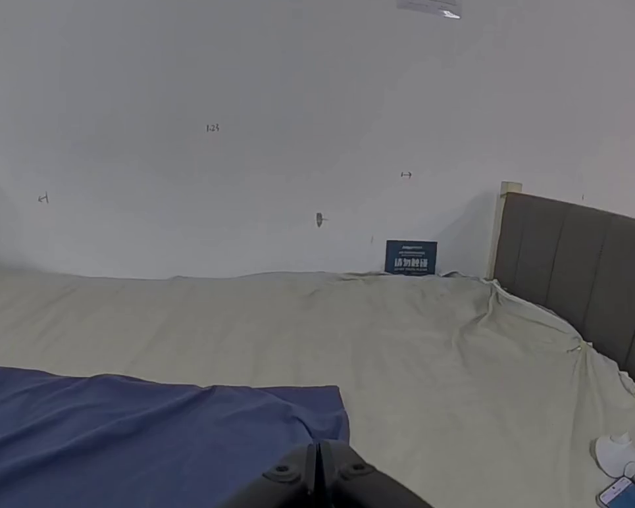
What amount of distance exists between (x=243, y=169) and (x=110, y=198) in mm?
465

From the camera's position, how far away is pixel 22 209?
1.101 meters

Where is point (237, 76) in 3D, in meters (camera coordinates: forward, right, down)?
(1.064, -0.245, -0.552)

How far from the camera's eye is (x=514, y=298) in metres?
0.852

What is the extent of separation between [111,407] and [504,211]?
115.4cm

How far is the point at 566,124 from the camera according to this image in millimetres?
1142

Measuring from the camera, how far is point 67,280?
3.407 ft

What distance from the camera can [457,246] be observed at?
4.035 ft

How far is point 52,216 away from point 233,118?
2.409ft

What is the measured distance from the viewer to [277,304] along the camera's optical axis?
0.907 meters

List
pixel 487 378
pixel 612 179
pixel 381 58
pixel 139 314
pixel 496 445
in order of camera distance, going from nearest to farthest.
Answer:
pixel 496 445
pixel 487 378
pixel 139 314
pixel 381 58
pixel 612 179

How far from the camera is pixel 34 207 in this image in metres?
1.104

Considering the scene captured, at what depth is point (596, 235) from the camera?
0.666m

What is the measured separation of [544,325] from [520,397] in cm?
29.8

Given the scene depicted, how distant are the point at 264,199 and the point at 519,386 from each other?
0.887m

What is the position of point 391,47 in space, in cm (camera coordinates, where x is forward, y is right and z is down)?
(106.6, 23.1, -65.9)

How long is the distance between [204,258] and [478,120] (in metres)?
1.014

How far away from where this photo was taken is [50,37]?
96.5 cm

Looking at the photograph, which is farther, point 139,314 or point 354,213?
point 354,213

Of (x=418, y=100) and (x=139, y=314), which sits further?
(x=418, y=100)

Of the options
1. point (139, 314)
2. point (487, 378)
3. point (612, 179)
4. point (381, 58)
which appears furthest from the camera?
point (612, 179)

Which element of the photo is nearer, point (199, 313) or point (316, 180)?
point (199, 313)

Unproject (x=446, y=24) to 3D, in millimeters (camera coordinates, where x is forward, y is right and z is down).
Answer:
(1051, 419, -767)
